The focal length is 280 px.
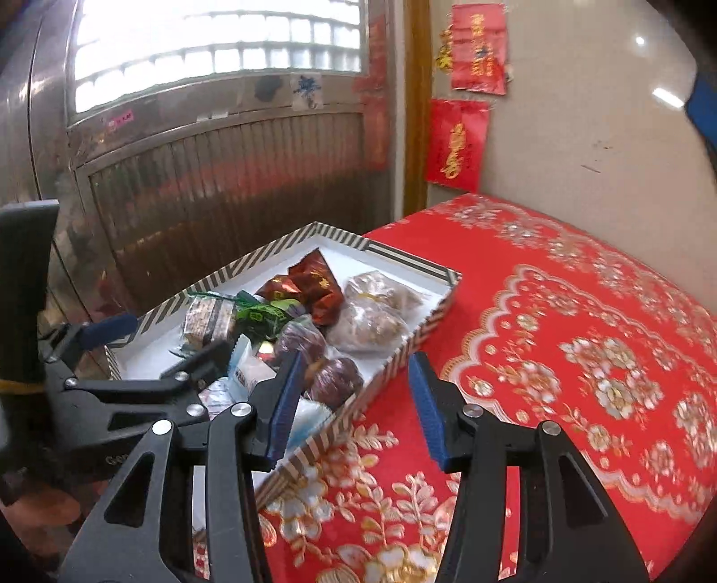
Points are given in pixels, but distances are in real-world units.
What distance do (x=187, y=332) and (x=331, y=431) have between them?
15.0 cm

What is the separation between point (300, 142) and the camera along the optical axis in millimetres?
507

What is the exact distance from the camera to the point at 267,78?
377 mm

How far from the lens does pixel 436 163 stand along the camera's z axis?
713 mm

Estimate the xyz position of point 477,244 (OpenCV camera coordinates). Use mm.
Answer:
(200, -80, 416)

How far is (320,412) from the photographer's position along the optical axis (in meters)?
0.16

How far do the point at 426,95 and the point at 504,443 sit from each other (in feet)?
2.70

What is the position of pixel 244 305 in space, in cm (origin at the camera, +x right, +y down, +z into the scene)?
(-10.6, 1.2, 25.2)

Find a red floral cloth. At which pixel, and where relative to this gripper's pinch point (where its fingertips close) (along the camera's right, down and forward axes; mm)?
[583, 359], offset (247, 36, 88)

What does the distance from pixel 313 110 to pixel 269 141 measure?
11.9 centimetres

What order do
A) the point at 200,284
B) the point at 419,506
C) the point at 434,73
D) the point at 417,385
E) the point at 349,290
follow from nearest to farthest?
1. the point at 417,385
2. the point at 419,506
3. the point at 349,290
4. the point at 200,284
5. the point at 434,73

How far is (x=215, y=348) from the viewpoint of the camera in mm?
137

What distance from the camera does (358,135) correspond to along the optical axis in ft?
1.97

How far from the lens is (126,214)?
32.5cm

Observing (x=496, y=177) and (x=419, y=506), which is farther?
(x=496, y=177)

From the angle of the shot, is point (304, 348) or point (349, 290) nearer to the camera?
point (304, 348)

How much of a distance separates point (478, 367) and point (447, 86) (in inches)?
29.37

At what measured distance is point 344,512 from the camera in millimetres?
137
